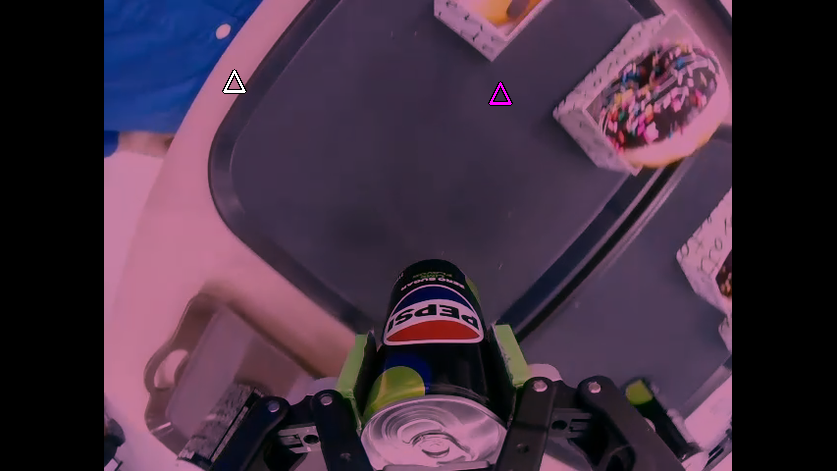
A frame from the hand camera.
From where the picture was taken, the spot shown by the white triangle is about 22 cm away.
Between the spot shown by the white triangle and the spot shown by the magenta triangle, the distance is 19 cm.
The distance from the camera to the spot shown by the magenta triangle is 22 cm.
